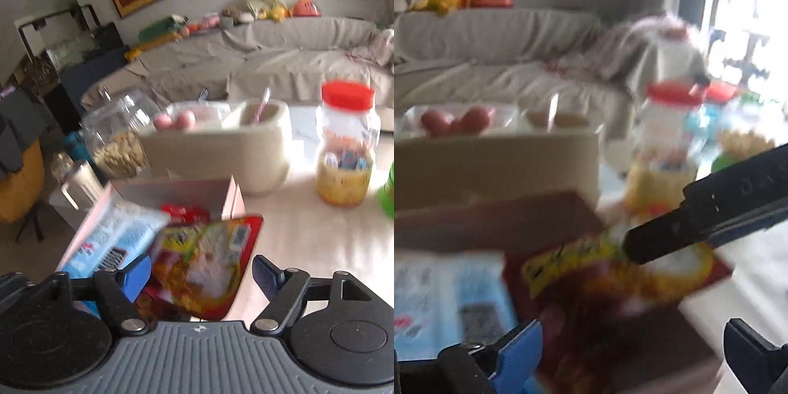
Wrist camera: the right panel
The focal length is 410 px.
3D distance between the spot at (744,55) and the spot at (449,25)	2.7 m
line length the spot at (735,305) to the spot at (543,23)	1.9 m
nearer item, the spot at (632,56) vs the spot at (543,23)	the spot at (632,56)
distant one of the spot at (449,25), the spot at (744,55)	the spot at (744,55)
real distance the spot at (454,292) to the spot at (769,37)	3.5 m
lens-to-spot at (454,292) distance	0.2 m
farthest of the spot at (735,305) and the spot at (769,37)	the spot at (769,37)
